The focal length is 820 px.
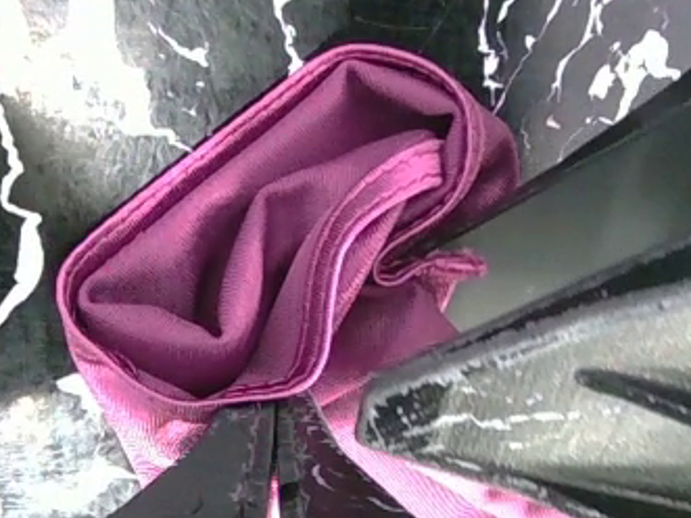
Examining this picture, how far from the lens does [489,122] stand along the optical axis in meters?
0.155

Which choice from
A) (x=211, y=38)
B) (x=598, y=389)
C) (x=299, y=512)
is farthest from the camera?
(x=211, y=38)

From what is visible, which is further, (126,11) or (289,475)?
(126,11)

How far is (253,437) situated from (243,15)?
6.9 cm

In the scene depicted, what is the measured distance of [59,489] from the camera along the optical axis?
14.8 cm

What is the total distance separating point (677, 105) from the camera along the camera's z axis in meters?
0.141

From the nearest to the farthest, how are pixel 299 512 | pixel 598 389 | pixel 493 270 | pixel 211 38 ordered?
pixel 299 512 < pixel 598 389 < pixel 211 38 < pixel 493 270

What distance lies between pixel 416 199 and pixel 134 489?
0.079 meters

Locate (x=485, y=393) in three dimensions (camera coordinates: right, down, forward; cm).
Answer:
(2.0, 1.9, 11.7)

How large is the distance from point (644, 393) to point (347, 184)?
0.056 meters

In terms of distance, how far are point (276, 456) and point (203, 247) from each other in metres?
0.046

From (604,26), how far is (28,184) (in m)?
0.125

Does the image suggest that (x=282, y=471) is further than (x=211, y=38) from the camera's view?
No

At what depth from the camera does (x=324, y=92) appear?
14.4 centimetres

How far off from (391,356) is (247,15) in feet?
0.207

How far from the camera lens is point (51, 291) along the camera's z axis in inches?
5.24

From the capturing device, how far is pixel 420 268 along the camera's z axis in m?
0.151

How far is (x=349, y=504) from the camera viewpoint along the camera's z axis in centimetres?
8.7

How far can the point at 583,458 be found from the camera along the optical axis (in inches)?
4.70

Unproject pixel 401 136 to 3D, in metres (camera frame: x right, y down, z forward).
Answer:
(0.009, -0.021, 0.143)

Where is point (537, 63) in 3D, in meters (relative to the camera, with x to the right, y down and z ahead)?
(0.040, -0.041, 0.174)

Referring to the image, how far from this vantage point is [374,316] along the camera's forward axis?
14.7 cm

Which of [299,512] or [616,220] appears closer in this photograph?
[299,512]
